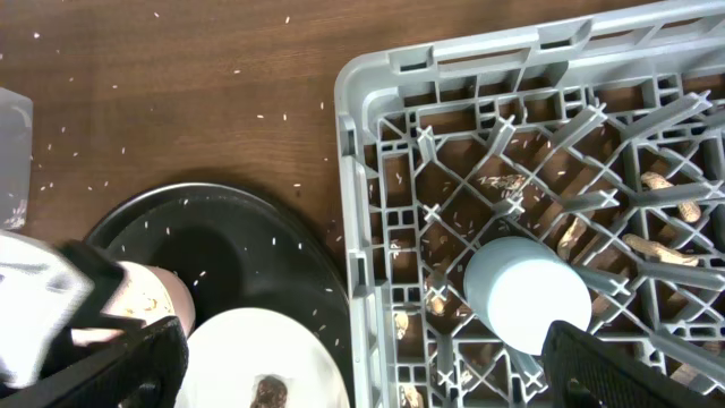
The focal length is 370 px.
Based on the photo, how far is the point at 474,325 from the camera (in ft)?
1.011

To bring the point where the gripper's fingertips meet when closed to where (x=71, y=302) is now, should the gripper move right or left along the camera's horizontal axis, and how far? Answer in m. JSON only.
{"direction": "left", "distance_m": 0.159}

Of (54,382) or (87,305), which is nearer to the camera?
(54,382)

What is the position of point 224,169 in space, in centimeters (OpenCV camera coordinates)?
(-14.2, -3.6, 38.9)

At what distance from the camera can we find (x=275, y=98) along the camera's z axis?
381 millimetres

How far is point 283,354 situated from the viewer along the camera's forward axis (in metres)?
0.351

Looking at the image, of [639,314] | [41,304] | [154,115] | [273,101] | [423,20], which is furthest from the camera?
[154,115]

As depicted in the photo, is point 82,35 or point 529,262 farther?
point 82,35

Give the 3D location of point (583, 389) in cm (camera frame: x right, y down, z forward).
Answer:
(4.9, 4.0, 7.9)

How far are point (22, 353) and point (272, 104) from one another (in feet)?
0.905

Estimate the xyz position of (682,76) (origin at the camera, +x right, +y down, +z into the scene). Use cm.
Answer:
(25.5, -10.0, 28.7)

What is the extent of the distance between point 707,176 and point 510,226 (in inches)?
5.87

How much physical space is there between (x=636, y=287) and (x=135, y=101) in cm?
52.6

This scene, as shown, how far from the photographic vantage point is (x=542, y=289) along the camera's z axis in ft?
0.683

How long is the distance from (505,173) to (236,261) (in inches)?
10.65

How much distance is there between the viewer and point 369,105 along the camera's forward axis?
0.299 m

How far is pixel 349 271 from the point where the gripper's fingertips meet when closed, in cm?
14.9

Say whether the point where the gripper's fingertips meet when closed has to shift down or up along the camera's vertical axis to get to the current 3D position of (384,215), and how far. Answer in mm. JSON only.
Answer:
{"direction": "up", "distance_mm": 24}

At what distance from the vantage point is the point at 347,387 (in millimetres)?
334

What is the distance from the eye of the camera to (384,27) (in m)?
0.360

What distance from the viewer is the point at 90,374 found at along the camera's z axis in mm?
64

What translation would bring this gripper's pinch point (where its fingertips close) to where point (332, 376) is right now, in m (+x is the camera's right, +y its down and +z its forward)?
(-0.025, 0.125, 0.244)

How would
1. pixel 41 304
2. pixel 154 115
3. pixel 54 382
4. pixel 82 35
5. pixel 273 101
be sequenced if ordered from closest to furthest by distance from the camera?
pixel 54 382, pixel 41 304, pixel 273 101, pixel 154 115, pixel 82 35

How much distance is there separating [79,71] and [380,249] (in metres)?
0.432

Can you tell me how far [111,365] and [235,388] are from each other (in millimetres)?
339

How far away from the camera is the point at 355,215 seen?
249mm
